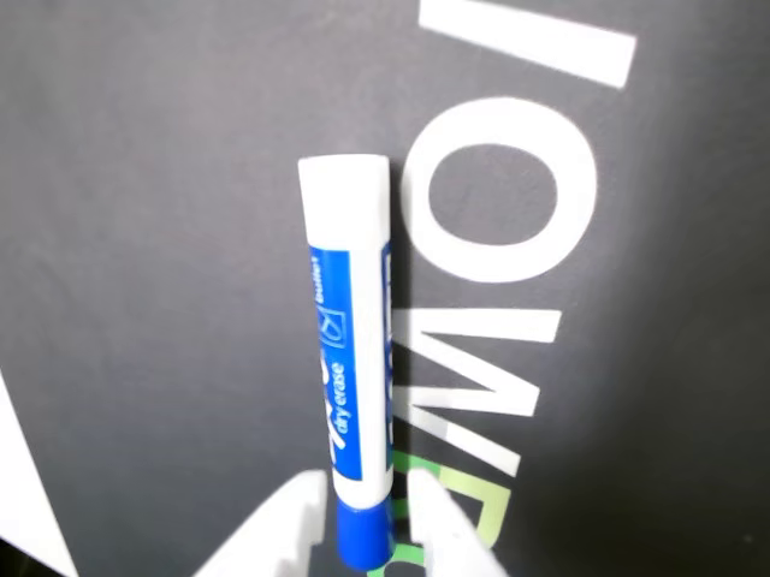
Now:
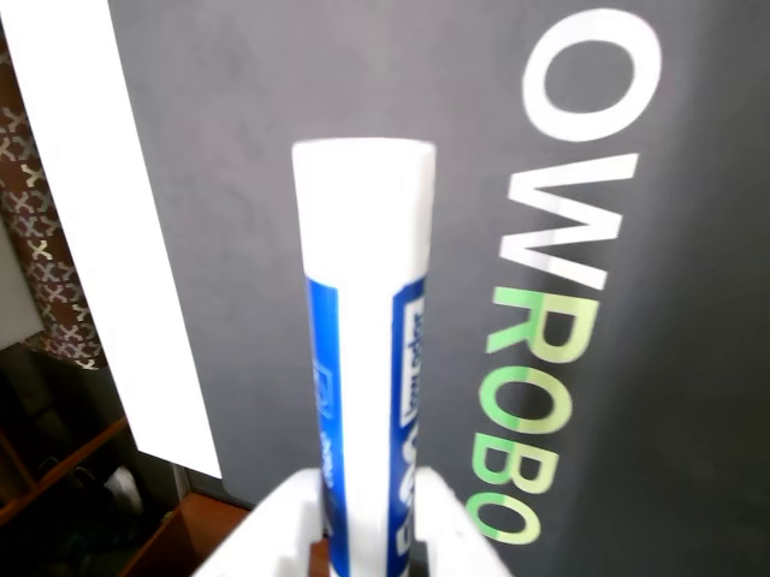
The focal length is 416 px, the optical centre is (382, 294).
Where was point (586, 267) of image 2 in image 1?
[494, 445]
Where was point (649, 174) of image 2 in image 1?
[576, 343]
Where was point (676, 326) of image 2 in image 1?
[615, 539]
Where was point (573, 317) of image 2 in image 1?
[481, 503]
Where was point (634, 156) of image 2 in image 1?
[556, 315]
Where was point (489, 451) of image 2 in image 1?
out of view
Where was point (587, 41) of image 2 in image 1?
[490, 146]
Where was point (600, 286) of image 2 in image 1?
[513, 472]
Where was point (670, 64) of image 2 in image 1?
[613, 192]
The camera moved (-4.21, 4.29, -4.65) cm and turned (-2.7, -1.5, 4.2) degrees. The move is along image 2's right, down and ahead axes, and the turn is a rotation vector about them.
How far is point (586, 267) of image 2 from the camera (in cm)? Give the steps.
Match in image 1: (494, 445)
Lens distortion: small
With the camera's turn undone = (494, 445) rotated by (2.7, 1.5, -4.2) degrees = (514, 415)
Disparity in y = 415 - 267 = 148 px
Pixels from centre = 415 - 294 = 121 px
Depth = (focal length * move down - pixels from centre * move ahead) / disparity = (416 * 4.29 - 121 * (-4.65)) / 148 = (1784.64 - (-562.65)) / 148 = 2347.29 / 148 = 15.9 cm
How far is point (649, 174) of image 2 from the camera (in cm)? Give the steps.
Match in image 1: (576, 343)
Lens distortion: small
With the camera's turn undone = (576, 343) rotated by (2.7, 1.5, -4.2) degrees = (591, 309)
Disparity in y = 309 - 174 = 135 px
Pixels from centre = 309 - 294 = 15 px
Depth = (focal length * move down - pixels from centre * move ahead) / disparity = (416 * 4.29 - 15 * (-4.65)) / 135 = (1784.64 - (-69.75)) / 135 = 1854.39 / 135 = 13.7 cm
